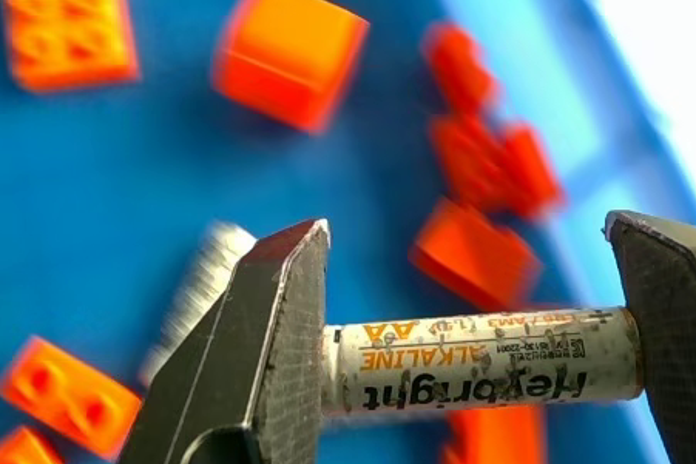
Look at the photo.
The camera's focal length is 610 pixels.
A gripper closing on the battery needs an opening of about 14 mm.
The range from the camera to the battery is 91 mm.
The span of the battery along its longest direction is 48 mm.
